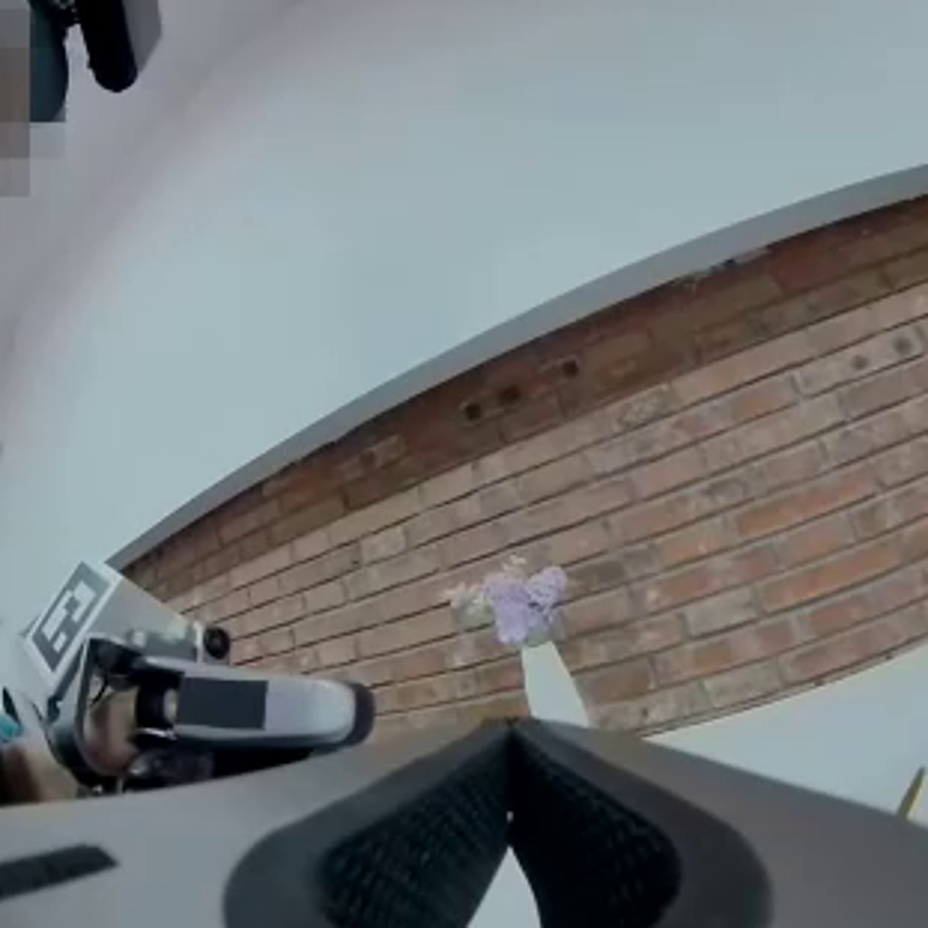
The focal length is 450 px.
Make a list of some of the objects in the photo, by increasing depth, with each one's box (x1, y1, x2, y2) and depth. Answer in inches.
- purple flower: [448, 558, 567, 648]; 23.8 in
- white vase: [519, 642, 588, 725]; 24.7 in

